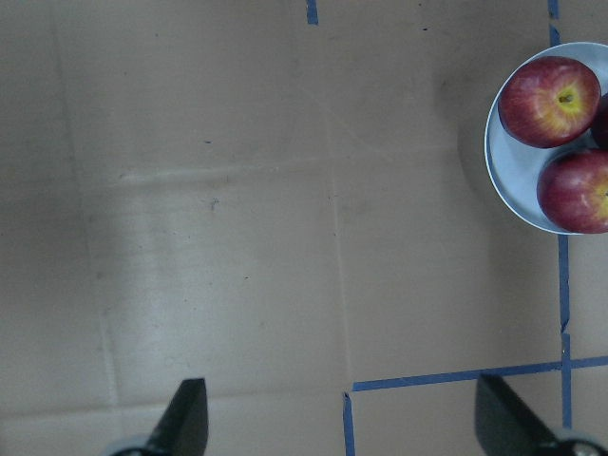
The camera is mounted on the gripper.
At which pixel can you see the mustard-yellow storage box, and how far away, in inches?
This photo doesn't show any mustard-yellow storage box.

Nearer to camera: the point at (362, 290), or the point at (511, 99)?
the point at (511, 99)

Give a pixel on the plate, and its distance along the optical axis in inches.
(513, 189), 17 inches

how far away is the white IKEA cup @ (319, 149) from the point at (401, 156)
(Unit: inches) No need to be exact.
I can't tell, because I don't see any white IKEA cup.

